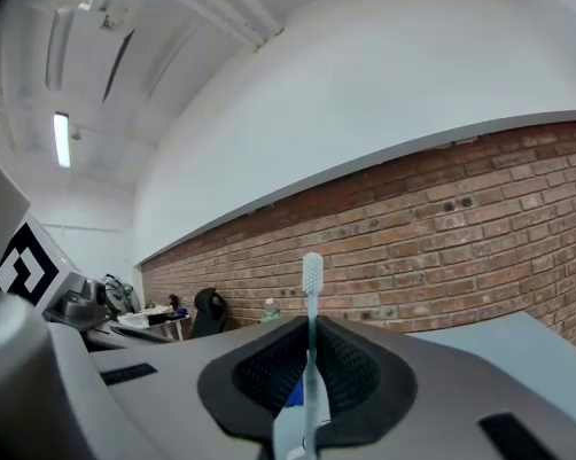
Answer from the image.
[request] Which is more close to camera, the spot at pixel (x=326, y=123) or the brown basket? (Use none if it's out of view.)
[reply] none
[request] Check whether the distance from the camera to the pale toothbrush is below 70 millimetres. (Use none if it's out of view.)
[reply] No.
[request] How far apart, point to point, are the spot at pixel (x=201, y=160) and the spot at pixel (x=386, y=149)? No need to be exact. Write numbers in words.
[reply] One thousand three hundred twenty-four millimetres.
